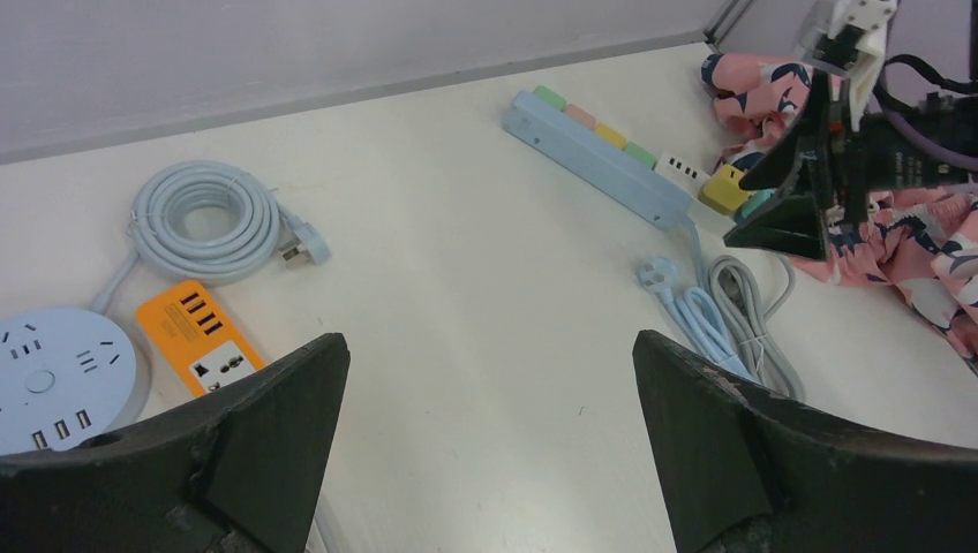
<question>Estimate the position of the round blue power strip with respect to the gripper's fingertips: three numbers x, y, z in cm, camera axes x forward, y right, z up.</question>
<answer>17.9, -29.4, -4.6</answer>
